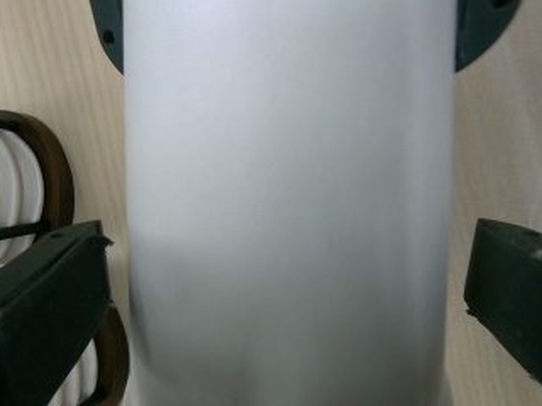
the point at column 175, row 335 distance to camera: 5.7 centimeters
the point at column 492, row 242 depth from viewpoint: 7.3 centimeters
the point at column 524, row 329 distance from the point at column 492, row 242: 1.7 centimeters
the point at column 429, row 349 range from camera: 5.8 centimeters
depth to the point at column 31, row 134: 21.1 centimeters
